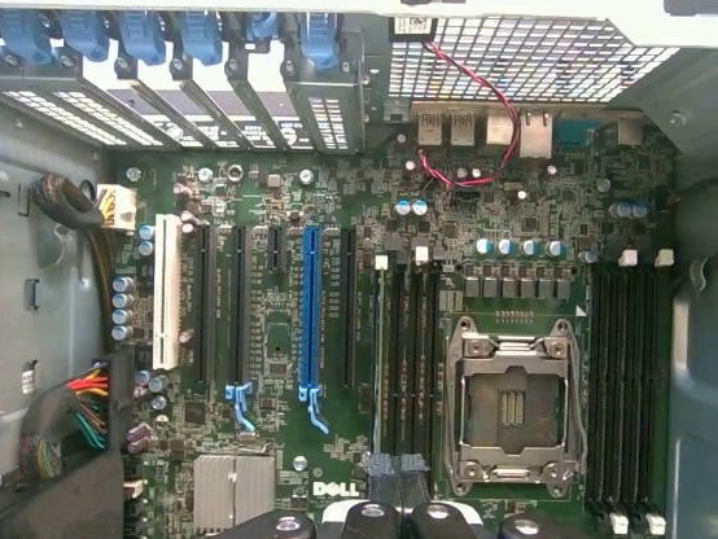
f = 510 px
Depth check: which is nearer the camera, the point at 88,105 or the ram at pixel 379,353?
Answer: the point at 88,105
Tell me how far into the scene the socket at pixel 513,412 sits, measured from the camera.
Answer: ~29.0 centimeters
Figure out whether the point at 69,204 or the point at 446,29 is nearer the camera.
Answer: the point at 446,29
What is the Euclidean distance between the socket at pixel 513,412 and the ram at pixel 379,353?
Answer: ~8.5 centimeters
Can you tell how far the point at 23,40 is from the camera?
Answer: ~18.1 centimeters
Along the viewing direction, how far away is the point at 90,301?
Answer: ~28.8 centimeters
